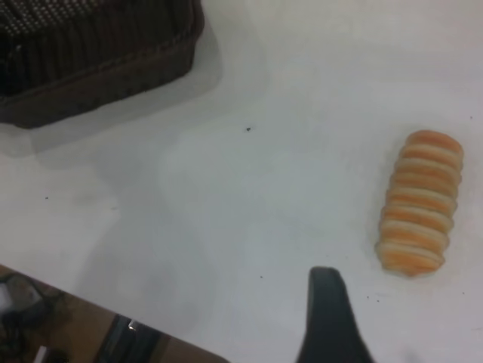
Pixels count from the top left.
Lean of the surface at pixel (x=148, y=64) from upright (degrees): 18
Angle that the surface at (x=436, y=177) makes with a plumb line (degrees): 81
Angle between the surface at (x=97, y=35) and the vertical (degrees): 82
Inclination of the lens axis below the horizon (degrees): 66
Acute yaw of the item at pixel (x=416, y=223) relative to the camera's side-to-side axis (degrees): 70
